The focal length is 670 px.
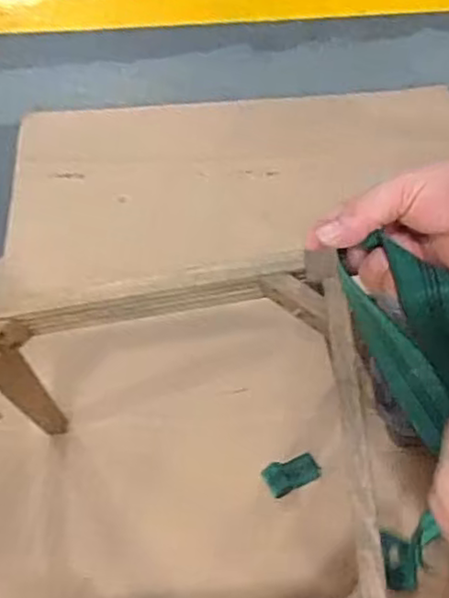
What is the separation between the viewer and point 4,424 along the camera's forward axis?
46.51 inches

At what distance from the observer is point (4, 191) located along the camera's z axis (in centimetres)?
155.1

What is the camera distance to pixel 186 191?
134.7 cm

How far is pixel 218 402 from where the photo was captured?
1.143 metres

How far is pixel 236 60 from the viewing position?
1.459m

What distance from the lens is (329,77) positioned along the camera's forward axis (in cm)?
143.5

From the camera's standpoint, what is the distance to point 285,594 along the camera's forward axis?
990 millimetres

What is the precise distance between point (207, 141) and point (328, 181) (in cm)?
24.3

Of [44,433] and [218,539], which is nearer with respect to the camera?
[218,539]

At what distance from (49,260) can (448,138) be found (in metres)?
0.808

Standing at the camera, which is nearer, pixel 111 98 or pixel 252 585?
pixel 252 585

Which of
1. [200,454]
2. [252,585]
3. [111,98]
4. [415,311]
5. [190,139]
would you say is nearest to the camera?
[415,311]

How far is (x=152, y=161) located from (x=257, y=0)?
460mm

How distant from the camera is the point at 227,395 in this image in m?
1.142

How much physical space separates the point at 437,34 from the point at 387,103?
24.0 centimetres

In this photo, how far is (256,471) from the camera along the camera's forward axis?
1090mm

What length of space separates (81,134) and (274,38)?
1.510 feet

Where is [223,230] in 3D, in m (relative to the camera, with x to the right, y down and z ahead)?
(0.006, -0.132, 1.372)

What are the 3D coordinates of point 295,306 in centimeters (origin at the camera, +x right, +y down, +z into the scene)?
(8.2, 1.0, 74.6)

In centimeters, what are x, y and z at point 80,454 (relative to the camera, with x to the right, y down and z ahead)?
(-23.5, 26.5, 115.2)

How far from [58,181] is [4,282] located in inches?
8.61

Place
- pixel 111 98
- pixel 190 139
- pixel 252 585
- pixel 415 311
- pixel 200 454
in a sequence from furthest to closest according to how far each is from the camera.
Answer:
pixel 111 98, pixel 190 139, pixel 200 454, pixel 252 585, pixel 415 311

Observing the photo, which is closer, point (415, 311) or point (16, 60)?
point (415, 311)
